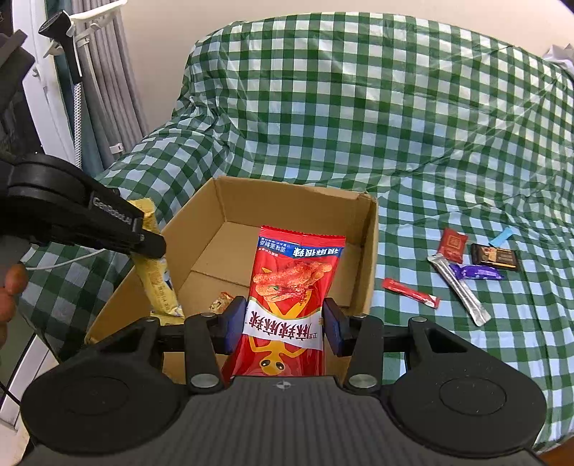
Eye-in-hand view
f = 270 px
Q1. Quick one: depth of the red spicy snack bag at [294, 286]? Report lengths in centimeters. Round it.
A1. 15

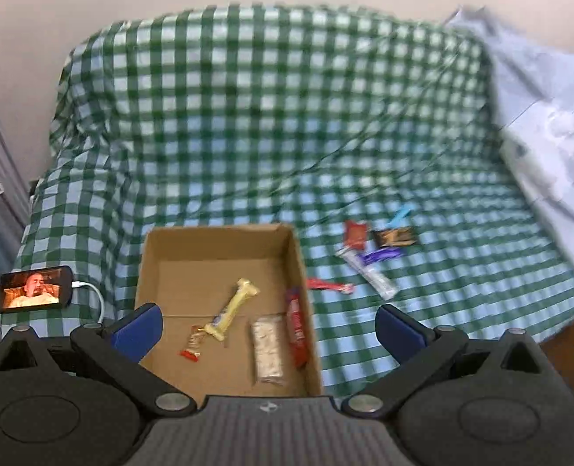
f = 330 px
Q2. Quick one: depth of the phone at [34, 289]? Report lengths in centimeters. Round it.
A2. 42

